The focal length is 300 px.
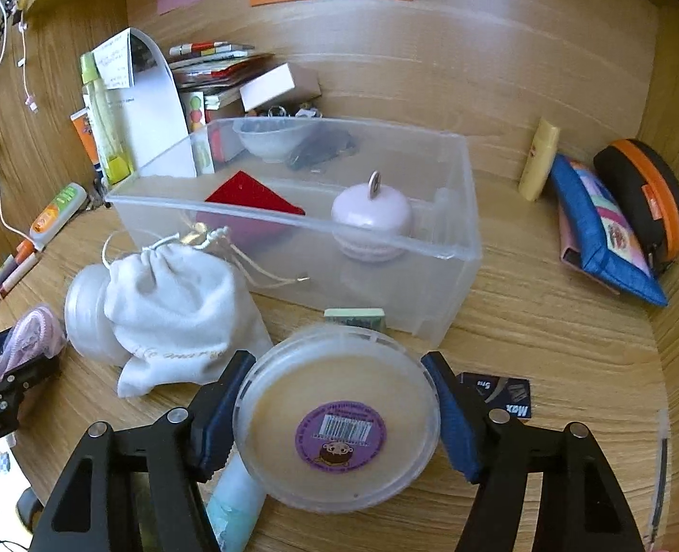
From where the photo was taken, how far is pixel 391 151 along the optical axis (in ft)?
0.816

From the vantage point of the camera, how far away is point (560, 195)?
237 mm

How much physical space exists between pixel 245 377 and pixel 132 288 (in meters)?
0.072

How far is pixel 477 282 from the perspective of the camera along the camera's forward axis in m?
0.210

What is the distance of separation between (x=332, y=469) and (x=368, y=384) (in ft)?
0.102

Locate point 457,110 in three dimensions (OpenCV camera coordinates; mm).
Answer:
(144, -202, 297)

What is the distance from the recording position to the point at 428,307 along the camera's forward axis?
15.1 cm

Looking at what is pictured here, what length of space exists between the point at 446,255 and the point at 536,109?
0.302m

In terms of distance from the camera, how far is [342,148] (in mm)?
262

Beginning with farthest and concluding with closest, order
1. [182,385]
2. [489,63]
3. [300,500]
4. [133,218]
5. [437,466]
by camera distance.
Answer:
[489,63] → [133,218] → [182,385] → [437,466] → [300,500]

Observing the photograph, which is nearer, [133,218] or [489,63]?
[133,218]

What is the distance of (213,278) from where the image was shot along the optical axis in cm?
13.5

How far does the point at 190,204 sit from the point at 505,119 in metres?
0.349

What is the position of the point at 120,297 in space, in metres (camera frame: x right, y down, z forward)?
(-0.104, 0.009, 0.112)

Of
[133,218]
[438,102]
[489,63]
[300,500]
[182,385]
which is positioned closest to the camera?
[300,500]

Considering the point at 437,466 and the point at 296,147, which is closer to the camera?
the point at 437,466

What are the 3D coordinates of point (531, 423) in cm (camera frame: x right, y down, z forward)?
(11.5, 8.7, 13.3)

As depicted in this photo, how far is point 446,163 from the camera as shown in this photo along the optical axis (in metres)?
0.238

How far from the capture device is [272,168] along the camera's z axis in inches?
12.38

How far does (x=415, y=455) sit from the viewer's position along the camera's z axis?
81mm

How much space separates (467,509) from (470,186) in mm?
179

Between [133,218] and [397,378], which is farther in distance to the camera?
[133,218]
